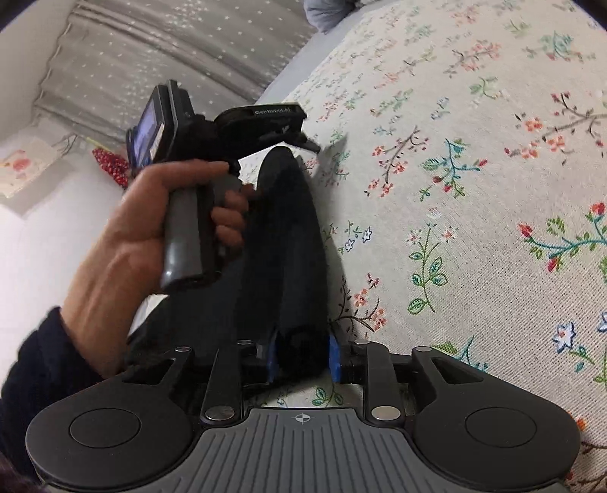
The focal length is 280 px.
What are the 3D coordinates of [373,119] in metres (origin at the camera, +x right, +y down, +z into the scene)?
(0.055, -0.120, 0.212)

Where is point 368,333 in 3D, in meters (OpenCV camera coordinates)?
(0.030, 0.035, 0.134)

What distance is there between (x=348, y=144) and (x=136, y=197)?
17.2cm

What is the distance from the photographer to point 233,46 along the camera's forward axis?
165.4 centimetres

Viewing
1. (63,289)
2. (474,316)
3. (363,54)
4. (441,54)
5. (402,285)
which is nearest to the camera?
(474,316)

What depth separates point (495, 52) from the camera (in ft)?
0.396

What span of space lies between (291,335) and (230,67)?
7.560 feet

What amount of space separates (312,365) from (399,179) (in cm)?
11.5

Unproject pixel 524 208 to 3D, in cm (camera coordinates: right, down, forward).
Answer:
(8.6, -2.1, 8.7)

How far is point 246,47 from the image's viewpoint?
167.8cm

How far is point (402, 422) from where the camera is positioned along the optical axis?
0.179 feet

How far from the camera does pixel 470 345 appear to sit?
0.289 feet

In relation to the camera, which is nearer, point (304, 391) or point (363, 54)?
point (304, 391)

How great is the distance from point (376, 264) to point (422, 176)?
5.6cm

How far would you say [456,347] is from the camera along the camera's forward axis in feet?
0.304

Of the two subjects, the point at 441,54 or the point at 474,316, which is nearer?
the point at 474,316

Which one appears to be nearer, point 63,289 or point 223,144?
point 223,144

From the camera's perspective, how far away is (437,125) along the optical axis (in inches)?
5.78

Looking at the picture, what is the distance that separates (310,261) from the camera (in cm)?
16.5

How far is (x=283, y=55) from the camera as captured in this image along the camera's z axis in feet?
5.805

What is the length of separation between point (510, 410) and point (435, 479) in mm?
28

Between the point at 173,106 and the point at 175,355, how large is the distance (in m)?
0.174

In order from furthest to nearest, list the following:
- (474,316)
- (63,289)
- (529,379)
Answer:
(63,289)
(474,316)
(529,379)
